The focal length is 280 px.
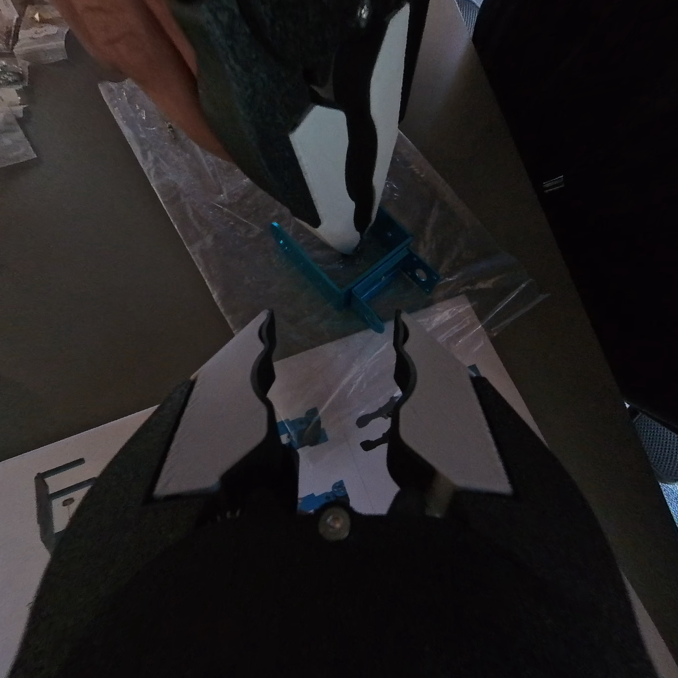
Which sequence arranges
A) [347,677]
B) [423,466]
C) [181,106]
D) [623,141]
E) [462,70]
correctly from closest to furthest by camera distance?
[347,677]
[423,466]
[181,106]
[623,141]
[462,70]

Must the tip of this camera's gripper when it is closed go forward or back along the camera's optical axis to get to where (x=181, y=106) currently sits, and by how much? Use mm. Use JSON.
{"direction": "back", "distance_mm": 63}

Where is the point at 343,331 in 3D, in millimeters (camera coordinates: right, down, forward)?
(2, -4, 170)

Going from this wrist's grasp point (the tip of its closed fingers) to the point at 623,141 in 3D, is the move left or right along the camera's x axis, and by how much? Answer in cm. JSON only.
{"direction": "right", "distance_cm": 15.3}

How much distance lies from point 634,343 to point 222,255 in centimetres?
25.6

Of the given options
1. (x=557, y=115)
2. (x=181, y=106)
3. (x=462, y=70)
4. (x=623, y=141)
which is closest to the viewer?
(x=181, y=106)

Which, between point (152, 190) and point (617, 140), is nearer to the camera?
point (617, 140)

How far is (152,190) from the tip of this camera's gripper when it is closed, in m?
0.159

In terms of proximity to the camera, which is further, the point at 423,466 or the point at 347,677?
the point at 423,466

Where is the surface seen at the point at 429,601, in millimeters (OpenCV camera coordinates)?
(14, 39, 43)

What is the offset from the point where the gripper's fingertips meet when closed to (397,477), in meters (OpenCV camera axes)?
(0.016, 0.053, -0.074)

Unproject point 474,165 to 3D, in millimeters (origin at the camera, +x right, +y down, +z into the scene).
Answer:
(100, -128, 209)

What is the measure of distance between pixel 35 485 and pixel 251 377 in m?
0.146

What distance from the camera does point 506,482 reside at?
62 millimetres

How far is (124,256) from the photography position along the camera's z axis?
179mm

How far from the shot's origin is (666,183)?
14.0cm

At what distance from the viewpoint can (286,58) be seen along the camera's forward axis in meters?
0.065

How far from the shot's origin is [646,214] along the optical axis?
15.0cm

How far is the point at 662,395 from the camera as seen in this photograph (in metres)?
0.168

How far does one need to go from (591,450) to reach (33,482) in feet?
0.954

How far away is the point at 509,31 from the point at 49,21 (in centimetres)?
36.0

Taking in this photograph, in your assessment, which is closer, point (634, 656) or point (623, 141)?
point (634, 656)

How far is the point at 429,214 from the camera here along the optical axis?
196mm

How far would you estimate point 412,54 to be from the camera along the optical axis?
10.9cm

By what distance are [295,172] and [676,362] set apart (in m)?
0.217

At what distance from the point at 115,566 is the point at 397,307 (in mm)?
158

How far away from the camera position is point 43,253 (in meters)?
0.177
